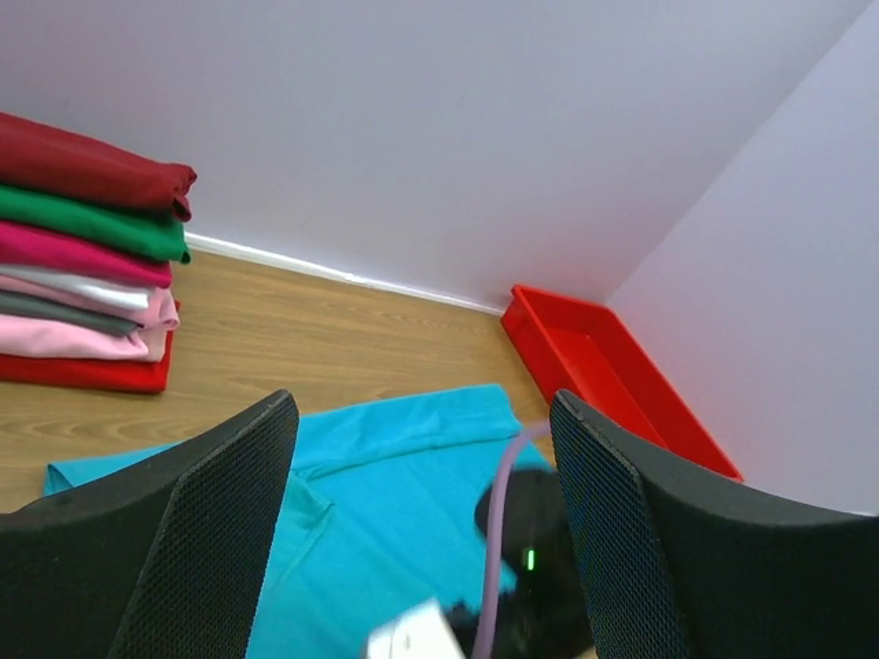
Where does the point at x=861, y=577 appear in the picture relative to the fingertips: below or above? below
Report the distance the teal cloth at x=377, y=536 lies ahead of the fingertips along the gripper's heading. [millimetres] 114 millimetres
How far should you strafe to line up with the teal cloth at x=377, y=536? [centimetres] left by 6.1 centimetres
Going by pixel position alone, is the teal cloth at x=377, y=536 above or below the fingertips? below
